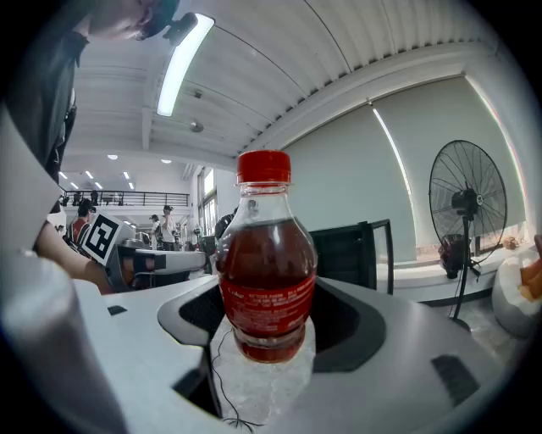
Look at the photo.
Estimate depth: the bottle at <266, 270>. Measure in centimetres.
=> 7.1
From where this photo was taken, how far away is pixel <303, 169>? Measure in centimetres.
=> 195.4
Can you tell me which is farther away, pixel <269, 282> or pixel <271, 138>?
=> pixel <271, 138>
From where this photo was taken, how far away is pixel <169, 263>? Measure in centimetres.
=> 15.4
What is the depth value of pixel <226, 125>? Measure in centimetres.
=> 184.3
